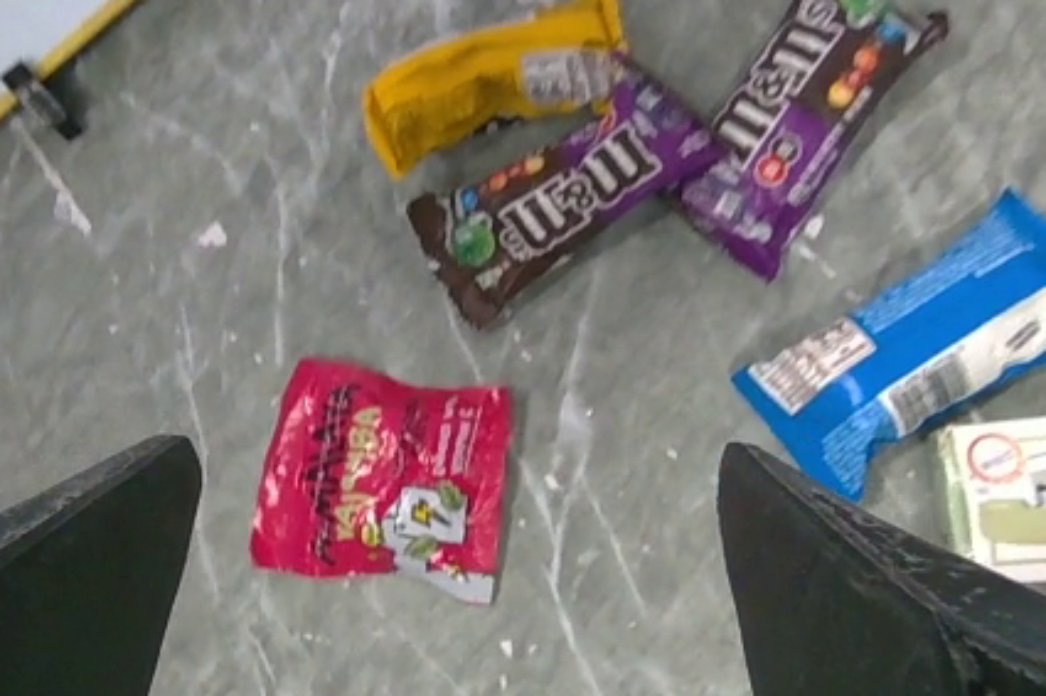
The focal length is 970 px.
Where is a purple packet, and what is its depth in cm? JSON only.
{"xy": [842, 47], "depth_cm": 36.0}
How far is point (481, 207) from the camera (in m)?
0.38
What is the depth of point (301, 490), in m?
0.40
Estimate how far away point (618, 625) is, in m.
0.37
